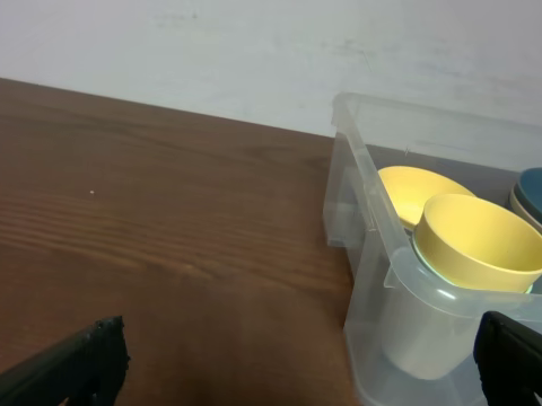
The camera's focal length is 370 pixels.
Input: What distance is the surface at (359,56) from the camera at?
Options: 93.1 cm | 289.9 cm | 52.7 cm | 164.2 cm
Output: 52.7 cm
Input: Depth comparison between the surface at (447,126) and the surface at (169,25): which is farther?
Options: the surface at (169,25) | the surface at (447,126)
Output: the surface at (169,25)
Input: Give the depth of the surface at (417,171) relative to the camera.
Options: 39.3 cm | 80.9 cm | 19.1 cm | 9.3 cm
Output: 39.3 cm
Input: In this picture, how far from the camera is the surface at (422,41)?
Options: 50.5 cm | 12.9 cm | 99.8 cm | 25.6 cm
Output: 50.5 cm
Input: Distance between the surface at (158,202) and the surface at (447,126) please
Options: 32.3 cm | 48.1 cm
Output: 32.3 cm
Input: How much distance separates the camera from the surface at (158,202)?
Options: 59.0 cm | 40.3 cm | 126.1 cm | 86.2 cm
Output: 40.3 cm
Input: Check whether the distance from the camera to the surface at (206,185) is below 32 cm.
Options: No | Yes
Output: No
